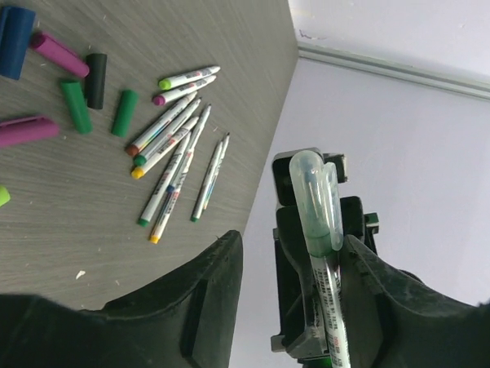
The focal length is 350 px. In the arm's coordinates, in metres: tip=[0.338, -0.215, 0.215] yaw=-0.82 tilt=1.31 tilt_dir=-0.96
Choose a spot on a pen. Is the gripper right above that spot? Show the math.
Pen: at (313, 175)
Going straight down, the gripper lands: left of the picture
Gap right in the picture ≈ 0.010 m
Gap up in the picture ≈ 0.036 m
Picture right, in the arm's axes = (cos(yaw), sin(yaw)) = (cos(-0.82), sin(-0.82)) = (0.682, -0.731)
Picture up, in the arm's axes = (-sin(yaw), cos(yaw)) = (0.731, 0.682)
Move = gap right × picture right + gap up × picture up = 0.010 × (0.682, -0.731) + 0.036 × (0.731, 0.682) = (0.033, 0.017) m
Target = tip + move = (0.338, -0.215) + (0.033, 0.017) = (0.371, -0.198) m
Length of the move = √(0.033² + 0.017²) = 0.037 m
Lined up (within 0.02 m)? 0.037 ≥ 0.02, so no
